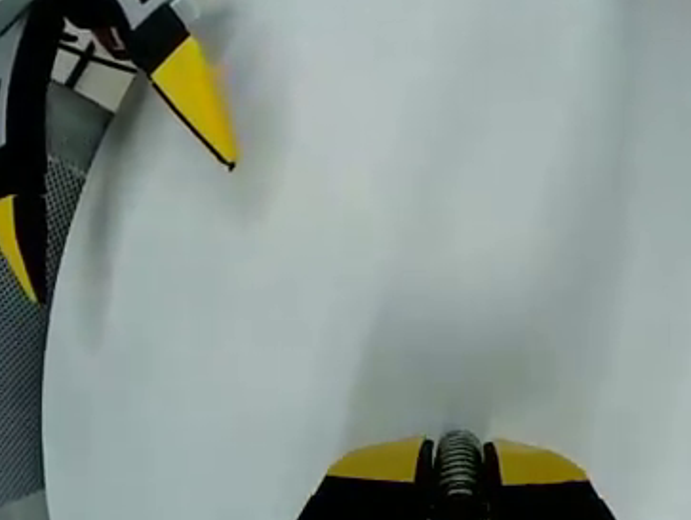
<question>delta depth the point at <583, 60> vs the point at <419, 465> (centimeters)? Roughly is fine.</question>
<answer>6 centimeters</answer>
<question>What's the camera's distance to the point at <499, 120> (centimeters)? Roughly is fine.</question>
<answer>15 centimeters</answer>
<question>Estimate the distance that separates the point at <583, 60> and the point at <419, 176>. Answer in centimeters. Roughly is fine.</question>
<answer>10 centimeters</answer>
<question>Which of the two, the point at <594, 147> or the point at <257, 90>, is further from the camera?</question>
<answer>The point at <257, 90></answer>
